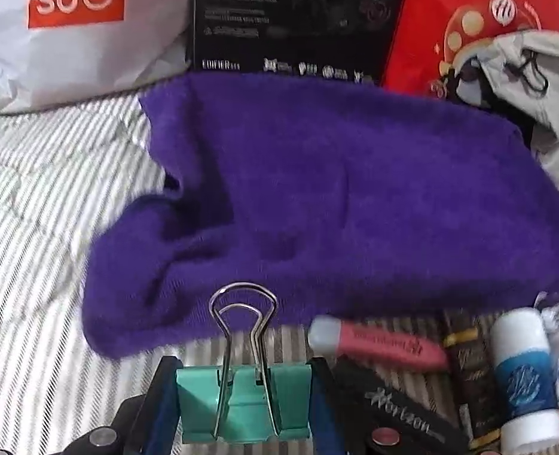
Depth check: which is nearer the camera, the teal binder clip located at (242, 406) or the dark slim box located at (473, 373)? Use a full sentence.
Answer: The nearer to the camera, of the teal binder clip located at (242, 406) and the dark slim box located at (473, 373), is the teal binder clip.
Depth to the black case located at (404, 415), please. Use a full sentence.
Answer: From where the picture was taken, the black case located at (404, 415) is about 0.146m away.
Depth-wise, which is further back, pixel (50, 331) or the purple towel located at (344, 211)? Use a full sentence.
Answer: Seen from the camera, of pixel (50, 331) and the purple towel located at (344, 211) the further one is the purple towel located at (344, 211).
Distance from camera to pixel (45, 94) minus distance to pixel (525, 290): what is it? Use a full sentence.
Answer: The distance from the camera to pixel (45, 94) exceeds that to pixel (525, 290) by 0.096m.
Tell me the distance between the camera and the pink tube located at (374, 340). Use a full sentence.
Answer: The distance between the lens and the pink tube located at (374, 340) is 0.172m.
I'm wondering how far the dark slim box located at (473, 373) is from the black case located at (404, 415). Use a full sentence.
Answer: The distance separating the black case located at (404, 415) and the dark slim box located at (473, 373) is roughly 0.045m.
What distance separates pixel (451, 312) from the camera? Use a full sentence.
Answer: The distance between the lens and pixel (451, 312) is 0.175m.
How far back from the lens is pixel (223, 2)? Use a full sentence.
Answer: The distance between the lens and pixel (223, 2) is 0.314m.
